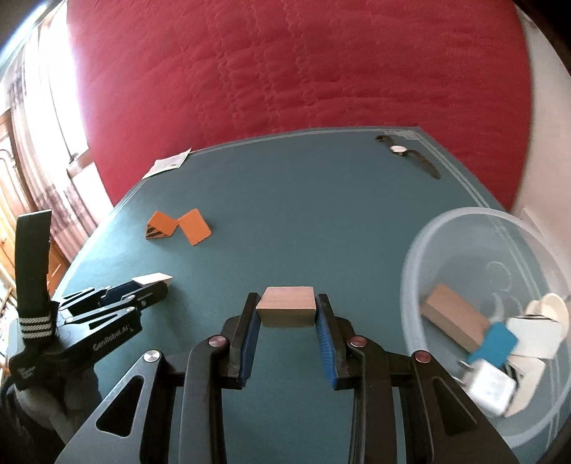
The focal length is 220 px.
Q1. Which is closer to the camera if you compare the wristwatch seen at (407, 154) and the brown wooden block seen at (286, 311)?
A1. brown wooden block

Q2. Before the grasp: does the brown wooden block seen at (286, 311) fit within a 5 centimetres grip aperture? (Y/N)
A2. Y

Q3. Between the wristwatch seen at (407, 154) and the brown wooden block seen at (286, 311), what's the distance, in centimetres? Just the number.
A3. 36.3

